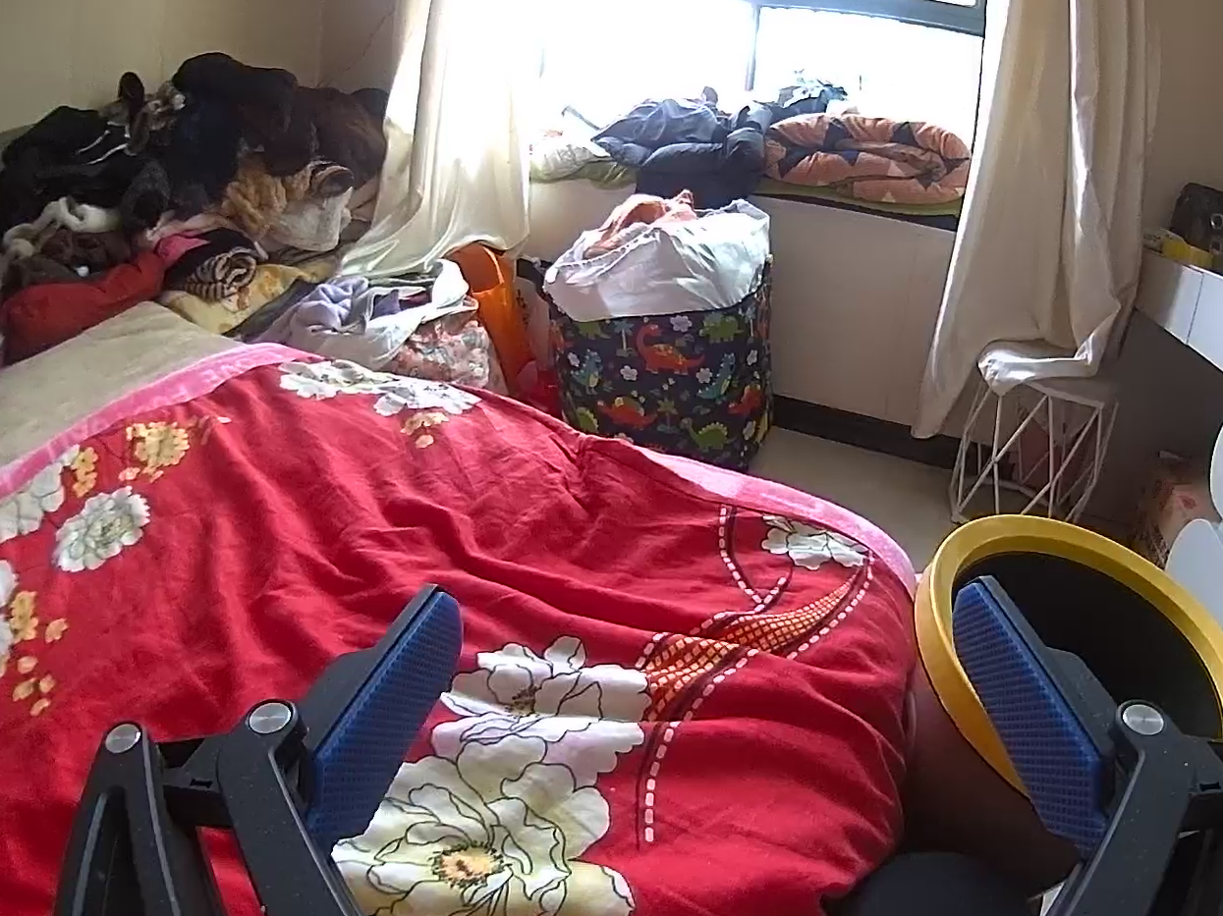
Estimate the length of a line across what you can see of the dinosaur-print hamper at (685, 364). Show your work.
Actual size ≈ 50.8 cm
Edges: (556, 366), (770, 364)
Size in pixels = √((770 - 556)² + (366 - 364)²) = 214 px
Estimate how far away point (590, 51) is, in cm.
212.6
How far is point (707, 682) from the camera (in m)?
0.289
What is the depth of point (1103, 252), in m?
1.033
